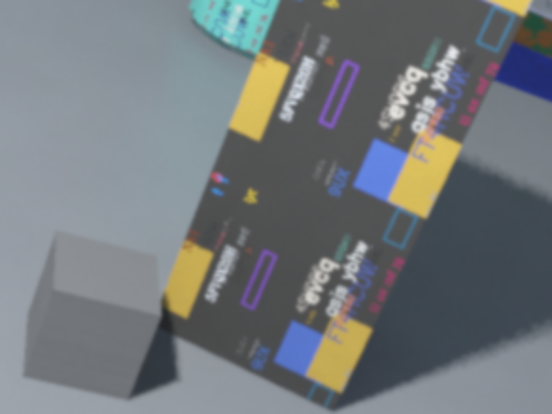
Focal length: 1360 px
> Say the depth of the block located at 91,316. [metres]
Estimated at 0.405 m.
> How far does the box located at 371,76 lie from the point of view of this shot? [metres]
That's 0.409 m.
> What's the range from the camera to the spot at pixel 256,371? [metres]
The spot at pixel 256,371 sits about 0.459 m away.
> Checking: how far is the spot at pixel 320,337 from my camera right now? [metres]
Depth: 0.448 m.
> 0.3 m — is the spot at pixel 242,399 closer than that to the camera?
No.
> Which is nearest the camera out of the spot at pixel 465,121 and the spot at pixel 541,331?
I'd say the spot at pixel 465,121.
